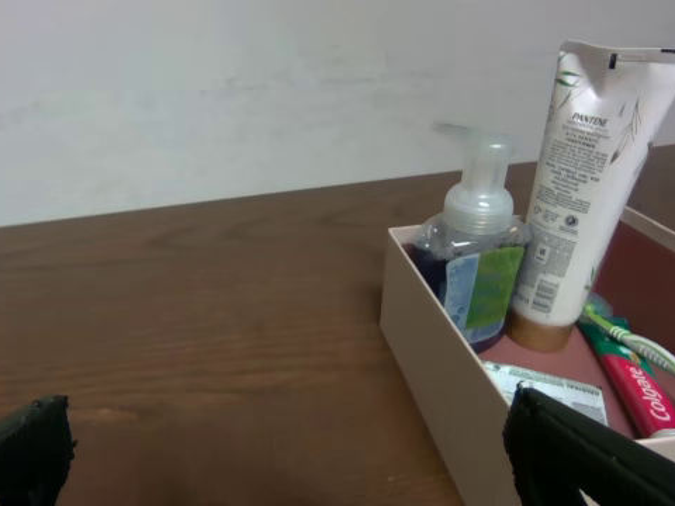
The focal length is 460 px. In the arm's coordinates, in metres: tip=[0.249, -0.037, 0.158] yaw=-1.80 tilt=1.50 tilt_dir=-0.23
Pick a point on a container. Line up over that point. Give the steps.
Container: pixel (432, 357)
Spot straight below the gripper: below the image
Gap right in the image: about 0.088 m
Gap up in the image: about 0.138 m
Image right, in the arm's axes = (cos(yaw), sin(yaw)) = (cos(-1.80), sin(-1.80)) = (-0.227, -0.974)
Image up, in the arm's axes = (-sin(yaw), cos(yaw)) = (0.974, -0.227)
Move = gap right * image right + gap up * image up = 0.088 * (-0.227, -0.974) + 0.138 * (0.974, -0.227) = (0.114, -0.117) m
New position = tip + move = (0.249, -0.037) + (0.114, -0.117) = (0.363, -0.154) m
Length of the move = sqrt(0.114^2 + (-0.117)^2) = 0.163 m
Lined up before the move (within 0.02 m)? 0.163 >= 0.02, so no
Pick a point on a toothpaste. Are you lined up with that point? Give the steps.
Toothpaste: pixel (650, 398)
Spot straight below the gripper: below the image
Gap right in the image: about 0.225 m
Gap up in the image: about 0.132 m
Image right, in the arm's axes = (cos(yaw), sin(yaw)) = (cos(-1.80), sin(-1.80)) = (-0.227, -0.974)
Image up, in the arm's axes = (-sin(yaw), cos(yaw)) = (0.974, -0.227)
Move = gap right * image right + gap up * image up = 0.225 * (-0.227, -0.974) + 0.132 * (0.974, -0.227) = (0.077, -0.249) m
New position = tip + move = (0.249, -0.037) + (0.077, -0.249) = (0.326, -0.286) m
Length of the move = sqrt(0.077^2 + (-0.249)^2) = 0.261 m
Lined up (within 0.02 m)? 0.261 >= 0.02, so no
